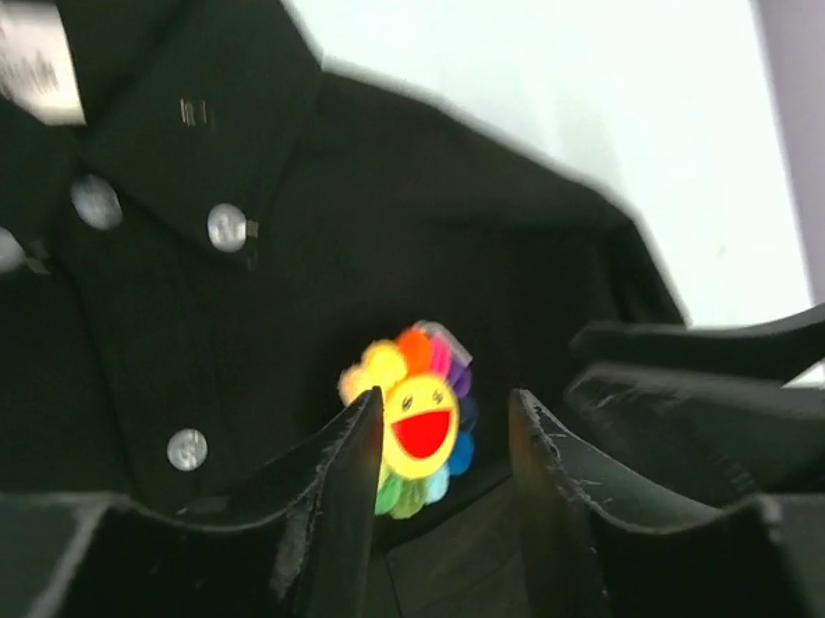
If the collar label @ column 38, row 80 were picked up and set down at the brooch, it would have traveled across the image to the right.
In image terms, the vertical direction the collar label must move to reach the brooch is down.
